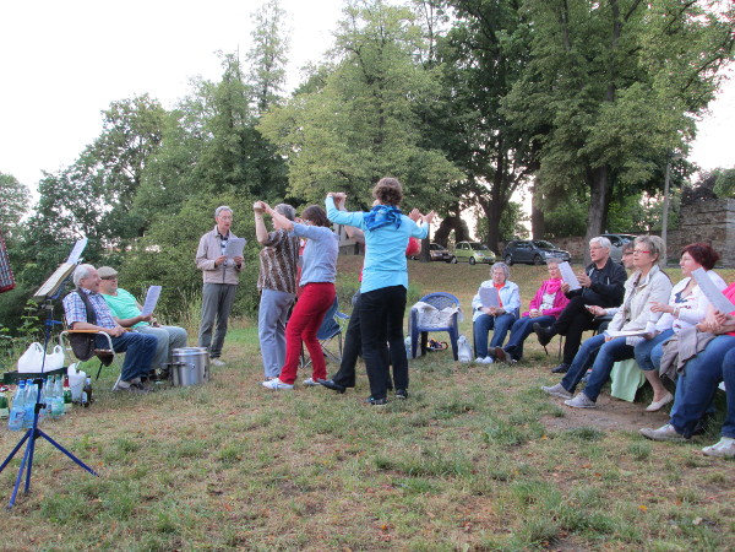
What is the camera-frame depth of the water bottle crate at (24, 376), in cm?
358.3
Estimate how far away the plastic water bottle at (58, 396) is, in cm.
478.9
